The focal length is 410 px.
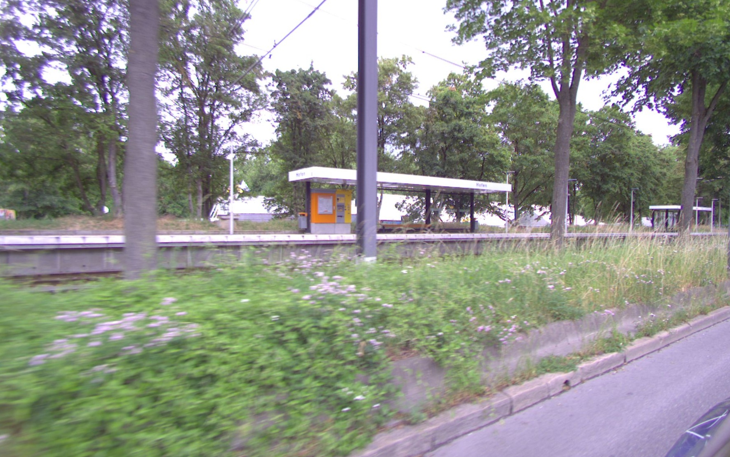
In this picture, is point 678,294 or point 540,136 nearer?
point 678,294

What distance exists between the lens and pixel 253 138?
77.9 feet

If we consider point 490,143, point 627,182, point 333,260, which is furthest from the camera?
point 627,182

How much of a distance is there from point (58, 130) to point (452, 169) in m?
21.7

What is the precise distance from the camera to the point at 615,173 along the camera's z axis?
122 feet

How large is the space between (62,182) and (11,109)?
6.73m

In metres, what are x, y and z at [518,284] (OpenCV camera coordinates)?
(1.86, 0.65, 4.95)

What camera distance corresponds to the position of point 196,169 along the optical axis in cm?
2003

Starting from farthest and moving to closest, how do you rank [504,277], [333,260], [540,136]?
1. [540,136]
2. [333,260]
3. [504,277]

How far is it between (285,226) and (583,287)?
15.7 m

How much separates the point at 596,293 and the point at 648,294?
1.47 meters

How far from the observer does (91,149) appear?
69.4 ft

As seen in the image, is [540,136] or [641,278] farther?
[540,136]

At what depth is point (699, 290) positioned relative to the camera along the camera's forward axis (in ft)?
22.0

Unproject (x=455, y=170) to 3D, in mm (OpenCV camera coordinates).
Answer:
(7067, -4349, 31982)

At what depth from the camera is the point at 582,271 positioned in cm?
659

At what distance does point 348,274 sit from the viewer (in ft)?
15.6

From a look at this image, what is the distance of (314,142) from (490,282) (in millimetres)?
20980

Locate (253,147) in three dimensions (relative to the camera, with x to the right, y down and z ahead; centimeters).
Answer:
(-654, -453, 2398)

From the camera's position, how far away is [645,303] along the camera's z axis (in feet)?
20.1

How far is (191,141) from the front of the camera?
19.6 metres

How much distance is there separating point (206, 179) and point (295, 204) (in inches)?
189

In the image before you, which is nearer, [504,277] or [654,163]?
[504,277]
